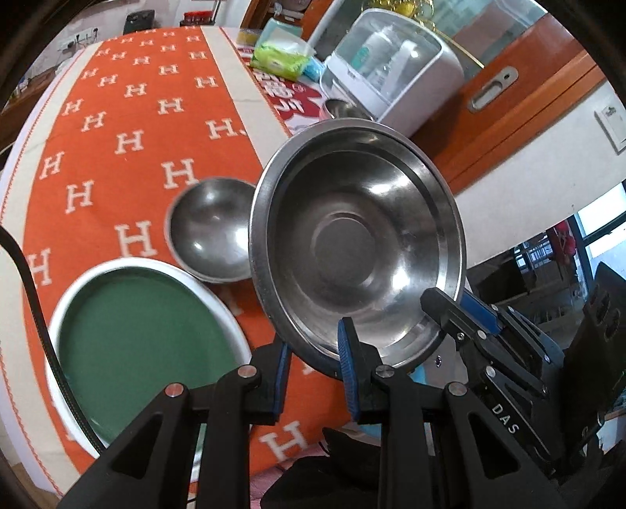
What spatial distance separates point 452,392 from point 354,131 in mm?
136

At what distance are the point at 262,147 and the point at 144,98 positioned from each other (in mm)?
258

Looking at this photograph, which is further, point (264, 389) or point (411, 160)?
point (411, 160)

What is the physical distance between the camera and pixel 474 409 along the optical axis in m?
0.053

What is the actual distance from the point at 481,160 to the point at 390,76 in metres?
0.248

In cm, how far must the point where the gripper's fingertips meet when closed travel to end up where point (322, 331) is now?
1.1

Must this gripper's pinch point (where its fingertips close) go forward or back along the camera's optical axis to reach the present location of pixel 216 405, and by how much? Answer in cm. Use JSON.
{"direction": "back", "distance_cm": 7.0}

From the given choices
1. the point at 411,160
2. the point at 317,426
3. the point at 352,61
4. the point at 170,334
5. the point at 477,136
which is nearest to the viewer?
the point at 411,160

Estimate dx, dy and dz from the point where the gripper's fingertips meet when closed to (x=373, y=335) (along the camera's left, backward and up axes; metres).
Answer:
(-0.041, -0.020, -0.011)

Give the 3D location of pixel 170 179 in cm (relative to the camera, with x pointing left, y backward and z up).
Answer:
(17.9, -25.3, 10.9)

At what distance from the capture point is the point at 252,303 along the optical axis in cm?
24.8

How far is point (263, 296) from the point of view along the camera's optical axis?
98 millimetres

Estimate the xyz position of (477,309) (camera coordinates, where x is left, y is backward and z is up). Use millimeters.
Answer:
(-117, -138, -31)

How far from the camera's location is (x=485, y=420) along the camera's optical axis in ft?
0.158

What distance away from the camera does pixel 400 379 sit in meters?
0.073

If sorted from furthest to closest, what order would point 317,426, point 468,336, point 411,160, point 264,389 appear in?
1. point 317,426
2. point 411,160
3. point 468,336
4. point 264,389

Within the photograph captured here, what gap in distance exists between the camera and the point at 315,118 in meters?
0.429

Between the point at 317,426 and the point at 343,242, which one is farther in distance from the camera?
the point at 317,426

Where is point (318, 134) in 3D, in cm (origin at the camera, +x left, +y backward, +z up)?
(-0.3, -11.0, 6.7)

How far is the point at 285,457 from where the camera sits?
19.5cm

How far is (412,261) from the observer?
171 millimetres

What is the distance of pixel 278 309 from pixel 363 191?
0.345ft

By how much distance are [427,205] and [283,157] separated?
11.3cm

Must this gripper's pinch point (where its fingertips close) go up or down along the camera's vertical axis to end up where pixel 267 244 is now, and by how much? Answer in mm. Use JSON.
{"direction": "up", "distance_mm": 43}

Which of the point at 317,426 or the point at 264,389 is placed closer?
the point at 264,389

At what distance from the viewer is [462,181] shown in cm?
42.0

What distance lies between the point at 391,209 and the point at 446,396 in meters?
0.136
